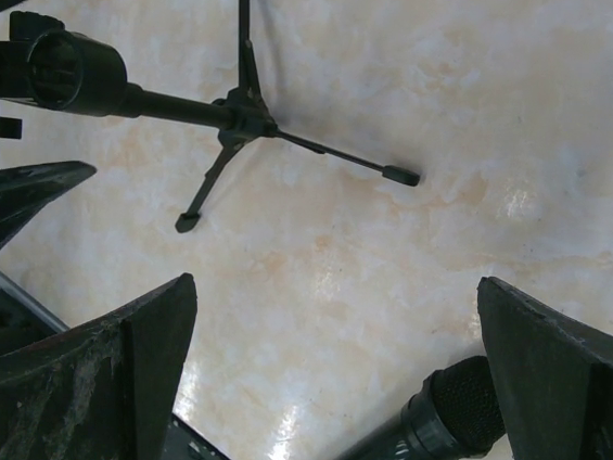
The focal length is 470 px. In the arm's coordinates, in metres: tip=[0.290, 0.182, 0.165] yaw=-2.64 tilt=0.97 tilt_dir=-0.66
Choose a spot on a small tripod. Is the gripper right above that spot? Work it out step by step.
Small tripod: at (52, 71)
Spot straight below the gripper: (468, 254)
Gap right in the image ~ -0.093 m
Gap up in the image ~ 0.073 m
Image right, in the arm's axes = (cos(yaw), sin(yaw)) = (cos(-2.64), sin(-2.64)) = (-0.877, -0.481)
Image up, in the arm's axes = (-sin(yaw), cos(yaw)) = (0.481, -0.877)
Move = gap right * image right + gap up * image up = -0.093 * (-0.877, -0.481) + 0.073 * (0.481, -0.877) = (0.117, -0.019) m
Target = tip + move = (0.290, 0.182) + (0.117, -0.019) = (0.407, 0.163) m
Length of the move = sqrt(0.117**2 + (-0.019)**2) = 0.119 m
Lined up (within 0.02 m)? 0.119 >= 0.02, so no
